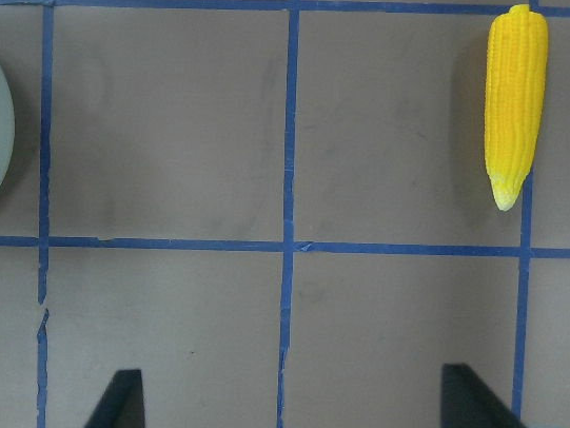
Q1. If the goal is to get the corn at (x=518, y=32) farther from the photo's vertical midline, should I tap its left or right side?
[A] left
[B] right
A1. [A] left

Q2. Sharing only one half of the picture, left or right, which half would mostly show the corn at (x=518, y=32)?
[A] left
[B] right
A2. [B] right

